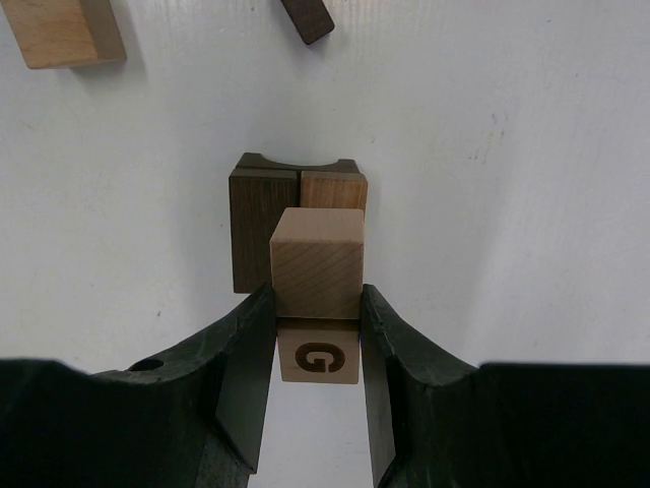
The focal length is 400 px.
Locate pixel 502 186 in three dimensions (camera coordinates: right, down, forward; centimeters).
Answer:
(9.7, -3.2, 22.8)

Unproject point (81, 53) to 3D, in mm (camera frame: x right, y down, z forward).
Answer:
(-102, -77, 161)

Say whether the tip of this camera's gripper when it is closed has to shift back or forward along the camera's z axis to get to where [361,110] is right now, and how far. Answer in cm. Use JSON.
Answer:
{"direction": "forward", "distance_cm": 5.6}

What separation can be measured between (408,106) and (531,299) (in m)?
0.154

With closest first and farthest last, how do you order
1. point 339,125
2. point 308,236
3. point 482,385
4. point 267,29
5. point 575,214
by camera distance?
point 482,385, point 308,236, point 267,29, point 339,125, point 575,214

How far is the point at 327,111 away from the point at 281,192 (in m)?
0.057

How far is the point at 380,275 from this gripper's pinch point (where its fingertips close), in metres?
0.105

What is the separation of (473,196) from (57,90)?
224 millimetres

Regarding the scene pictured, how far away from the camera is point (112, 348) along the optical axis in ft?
0.850

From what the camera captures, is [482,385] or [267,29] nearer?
[482,385]

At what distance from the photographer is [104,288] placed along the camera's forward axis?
0.240m

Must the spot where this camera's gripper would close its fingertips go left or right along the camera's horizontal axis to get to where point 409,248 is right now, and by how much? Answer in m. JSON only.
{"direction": "right", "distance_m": 0.052}

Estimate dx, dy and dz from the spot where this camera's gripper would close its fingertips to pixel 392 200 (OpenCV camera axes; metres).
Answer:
(0.039, -0.042, 0.079)

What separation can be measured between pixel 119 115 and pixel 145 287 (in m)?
0.101

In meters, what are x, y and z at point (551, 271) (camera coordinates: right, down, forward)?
(0.141, 0.019, 0.255)

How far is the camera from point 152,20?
0.599ft

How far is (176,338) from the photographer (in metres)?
0.259

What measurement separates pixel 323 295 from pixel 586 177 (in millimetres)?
187

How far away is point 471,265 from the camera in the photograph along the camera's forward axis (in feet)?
0.819

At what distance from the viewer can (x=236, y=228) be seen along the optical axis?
18.3cm

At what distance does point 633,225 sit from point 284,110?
222 millimetres

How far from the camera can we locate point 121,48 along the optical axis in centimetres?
18.4

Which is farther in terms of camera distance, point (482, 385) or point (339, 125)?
point (339, 125)

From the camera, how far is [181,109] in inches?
7.87

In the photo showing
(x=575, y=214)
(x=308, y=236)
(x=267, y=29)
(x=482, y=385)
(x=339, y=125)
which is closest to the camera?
(x=482, y=385)

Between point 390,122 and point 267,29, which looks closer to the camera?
point 267,29

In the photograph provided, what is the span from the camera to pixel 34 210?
0.217 meters
